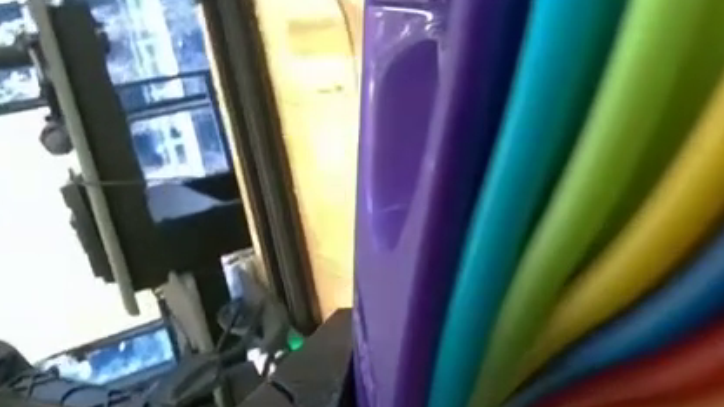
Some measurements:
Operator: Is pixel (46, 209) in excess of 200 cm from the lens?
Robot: Yes.
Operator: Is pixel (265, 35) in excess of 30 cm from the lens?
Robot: Yes.
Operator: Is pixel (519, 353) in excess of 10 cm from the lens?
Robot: No.
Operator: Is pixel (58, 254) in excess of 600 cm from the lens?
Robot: No.
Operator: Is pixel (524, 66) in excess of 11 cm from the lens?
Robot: No.
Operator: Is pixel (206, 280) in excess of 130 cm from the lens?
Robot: No.
